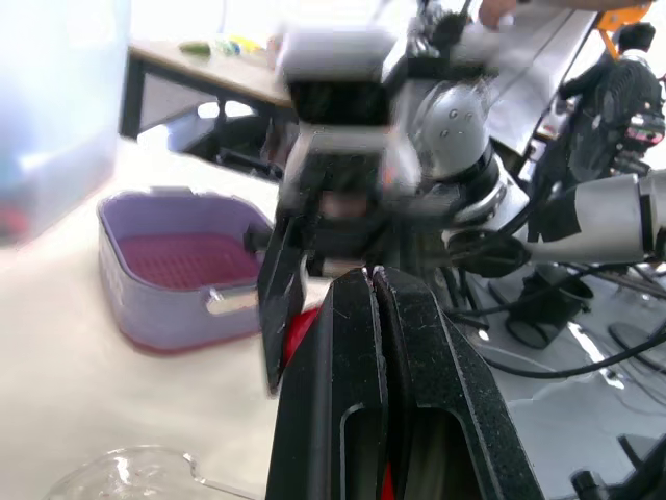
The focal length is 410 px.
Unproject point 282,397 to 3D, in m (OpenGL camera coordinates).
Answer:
(-0.008, -0.022, -0.062)

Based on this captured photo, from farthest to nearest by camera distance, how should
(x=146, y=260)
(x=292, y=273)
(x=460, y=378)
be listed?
(x=146, y=260) → (x=292, y=273) → (x=460, y=378)

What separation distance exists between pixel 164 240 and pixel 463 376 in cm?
39.1

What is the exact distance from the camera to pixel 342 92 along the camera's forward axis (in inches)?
5.92

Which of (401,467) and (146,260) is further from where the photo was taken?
(146,260)

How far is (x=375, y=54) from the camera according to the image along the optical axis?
13.7 cm

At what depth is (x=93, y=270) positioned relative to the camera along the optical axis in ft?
1.25

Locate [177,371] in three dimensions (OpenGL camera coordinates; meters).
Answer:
(-0.120, -0.093, -0.316)

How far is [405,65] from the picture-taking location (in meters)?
0.14

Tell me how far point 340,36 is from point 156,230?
1.065ft

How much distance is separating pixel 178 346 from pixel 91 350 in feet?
0.21

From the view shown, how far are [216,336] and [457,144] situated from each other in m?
0.23

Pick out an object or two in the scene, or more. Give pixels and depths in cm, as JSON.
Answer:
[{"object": "lilac basin", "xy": [177, 318], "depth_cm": 29.5}]

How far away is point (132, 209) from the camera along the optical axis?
37.5 cm

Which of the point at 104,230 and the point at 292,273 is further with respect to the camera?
the point at 104,230

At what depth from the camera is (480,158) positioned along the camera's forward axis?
27.7cm

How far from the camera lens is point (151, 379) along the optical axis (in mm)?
303

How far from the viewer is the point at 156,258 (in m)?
0.38
